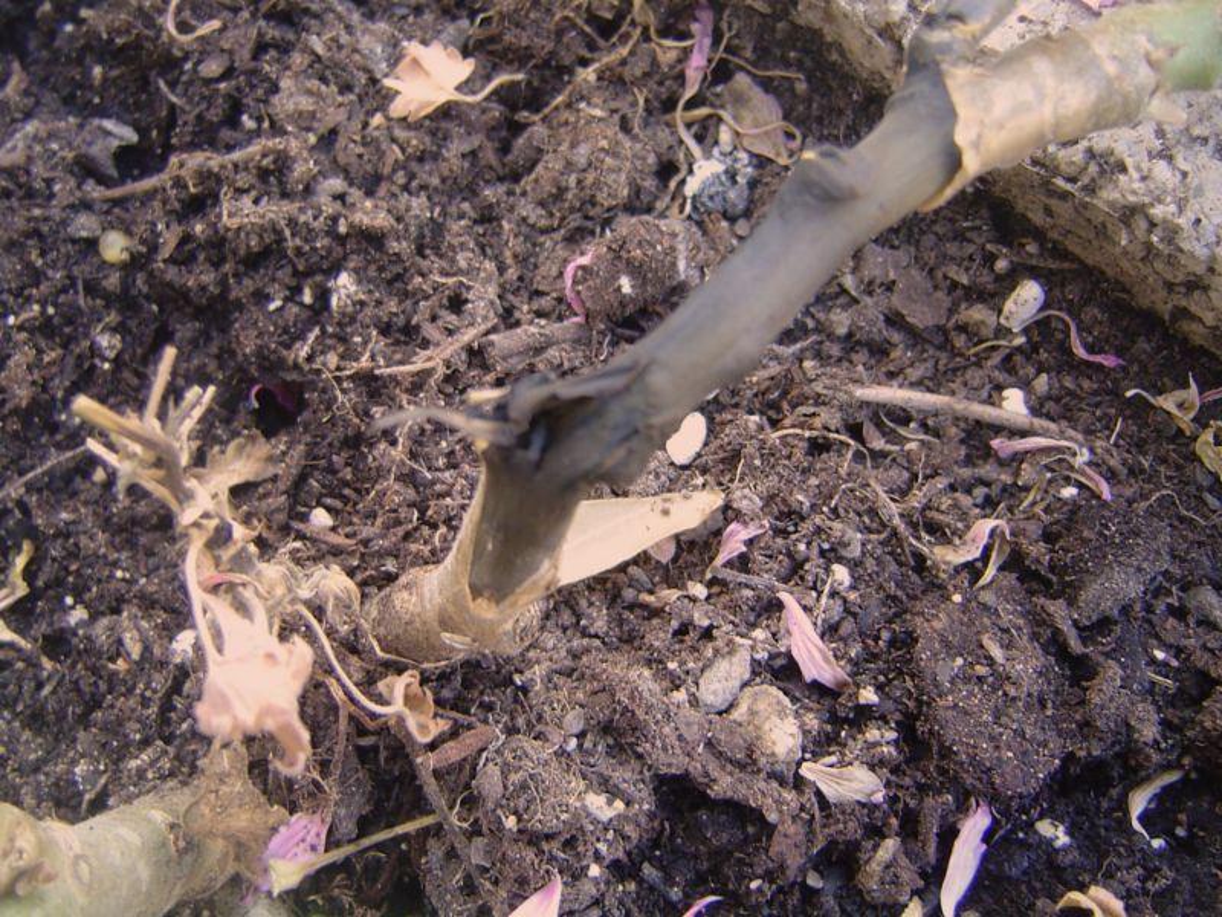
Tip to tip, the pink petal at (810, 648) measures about 1.7 cm.
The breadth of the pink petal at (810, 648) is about 0.5 cm.
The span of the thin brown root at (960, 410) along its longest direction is 3.9 cm.
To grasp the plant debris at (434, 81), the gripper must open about 1.1 cm.
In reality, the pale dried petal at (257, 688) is 1.4 cm wide.
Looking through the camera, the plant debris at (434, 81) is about 24.5 cm away.
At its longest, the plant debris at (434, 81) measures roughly 2.4 cm.
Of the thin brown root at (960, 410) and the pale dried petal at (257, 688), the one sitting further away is the thin brown root.
